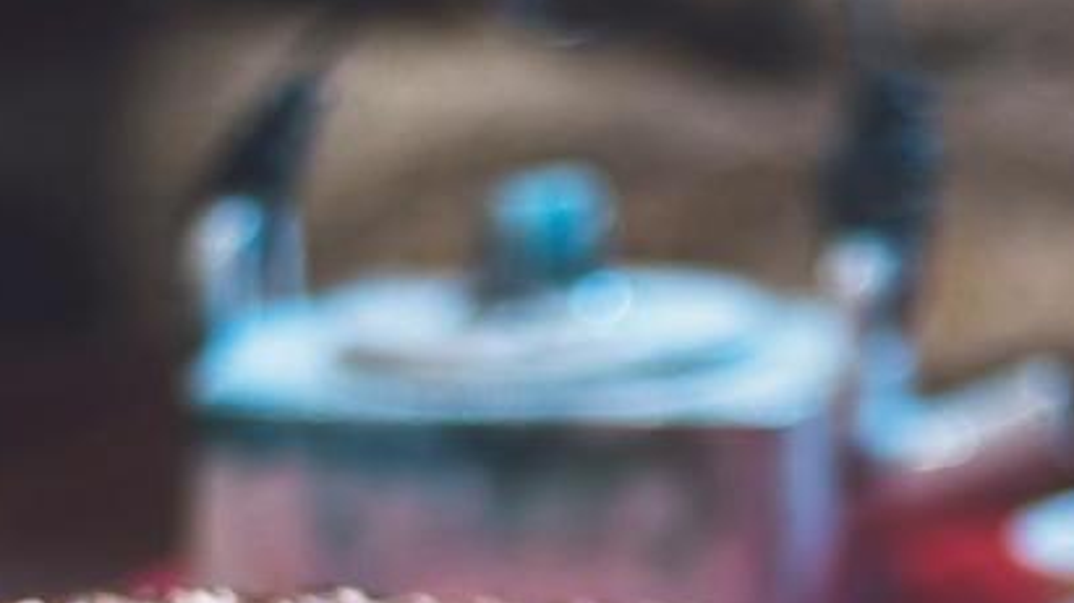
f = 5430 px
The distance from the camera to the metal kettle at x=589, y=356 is 104.6 centimeters.
